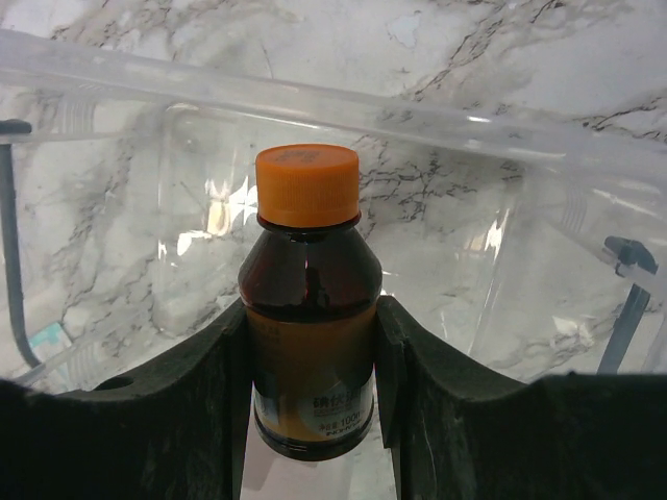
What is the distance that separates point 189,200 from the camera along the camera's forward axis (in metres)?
0.234

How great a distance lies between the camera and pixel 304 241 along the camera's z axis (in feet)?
0.356

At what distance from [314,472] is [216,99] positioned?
9.52 inches

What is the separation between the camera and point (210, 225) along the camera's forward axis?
0.774 ft

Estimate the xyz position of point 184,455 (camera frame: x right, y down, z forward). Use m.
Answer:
(-0.026, 0.035, 0.070)

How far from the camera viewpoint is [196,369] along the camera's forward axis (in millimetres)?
81

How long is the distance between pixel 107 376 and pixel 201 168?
0.539 ft

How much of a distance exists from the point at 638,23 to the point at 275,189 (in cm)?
18.6

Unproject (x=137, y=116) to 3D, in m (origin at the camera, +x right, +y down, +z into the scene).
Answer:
(-0.109, -0.075, 0.224)

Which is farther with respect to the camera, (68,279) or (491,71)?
(68,279)

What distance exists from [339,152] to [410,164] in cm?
10.3

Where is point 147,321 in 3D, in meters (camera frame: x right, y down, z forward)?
(-0.120, 0.044, 0.261)

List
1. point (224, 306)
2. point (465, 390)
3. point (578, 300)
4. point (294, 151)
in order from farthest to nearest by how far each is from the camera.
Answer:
1. point (224, 306)
2. point (578, 300)
3. point (294, 151)
4. point (465, 390)

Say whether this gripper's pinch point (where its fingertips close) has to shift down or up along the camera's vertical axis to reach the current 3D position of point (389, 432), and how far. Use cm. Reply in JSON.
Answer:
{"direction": "down", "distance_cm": 3.2}

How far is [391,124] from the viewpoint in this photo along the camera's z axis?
0.674ft

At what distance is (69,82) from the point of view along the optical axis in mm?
225

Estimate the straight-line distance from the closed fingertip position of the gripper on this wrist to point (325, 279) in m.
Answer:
0.041

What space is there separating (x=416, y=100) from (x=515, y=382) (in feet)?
0.529

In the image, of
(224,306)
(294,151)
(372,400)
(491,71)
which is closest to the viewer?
(294,151)

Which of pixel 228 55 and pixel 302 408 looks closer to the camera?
pixel 302 408

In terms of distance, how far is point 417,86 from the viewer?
0.199 m

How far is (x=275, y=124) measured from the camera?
0.214 metres

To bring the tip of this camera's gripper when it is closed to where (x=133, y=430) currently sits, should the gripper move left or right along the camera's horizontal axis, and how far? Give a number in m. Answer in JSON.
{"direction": "left", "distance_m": 0.019}

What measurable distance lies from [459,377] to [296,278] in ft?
0.164

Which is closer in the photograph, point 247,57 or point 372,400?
point 372,400

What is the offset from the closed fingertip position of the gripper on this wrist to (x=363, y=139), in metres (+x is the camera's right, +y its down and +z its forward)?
(0.021, -0.076, 0.060)

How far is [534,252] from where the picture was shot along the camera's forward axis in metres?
0.212
